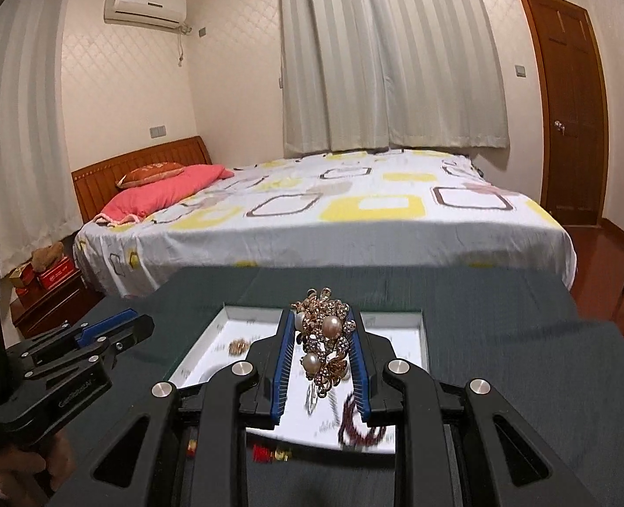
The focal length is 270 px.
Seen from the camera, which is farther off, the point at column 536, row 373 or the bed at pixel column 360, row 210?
bed at pixel column 360, row 210
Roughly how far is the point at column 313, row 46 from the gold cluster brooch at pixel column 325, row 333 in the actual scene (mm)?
2075
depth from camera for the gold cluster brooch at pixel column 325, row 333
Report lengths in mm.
110
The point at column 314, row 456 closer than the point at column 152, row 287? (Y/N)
Y
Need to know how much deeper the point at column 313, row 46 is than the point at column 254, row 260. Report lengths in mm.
834
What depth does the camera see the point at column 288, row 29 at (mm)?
1466
